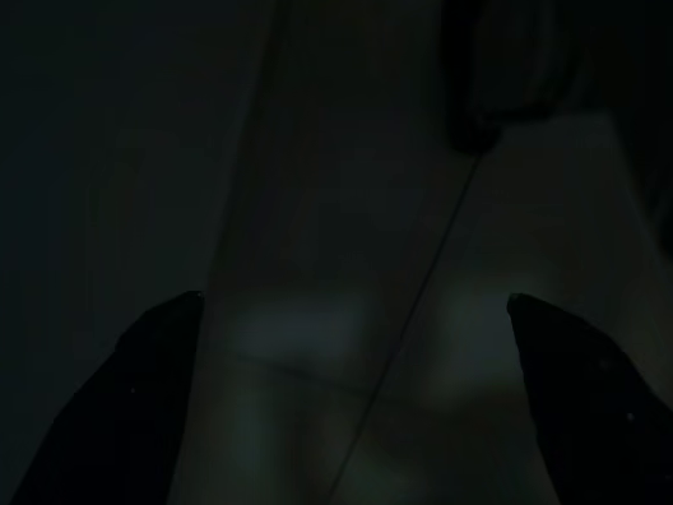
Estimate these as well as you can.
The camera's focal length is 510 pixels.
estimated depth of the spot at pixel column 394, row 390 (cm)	74
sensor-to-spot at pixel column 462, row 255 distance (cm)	66
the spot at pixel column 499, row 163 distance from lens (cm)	61
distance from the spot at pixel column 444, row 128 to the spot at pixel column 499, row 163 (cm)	8
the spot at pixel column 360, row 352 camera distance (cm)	72
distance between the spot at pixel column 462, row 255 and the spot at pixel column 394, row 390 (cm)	22
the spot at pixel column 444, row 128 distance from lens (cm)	59
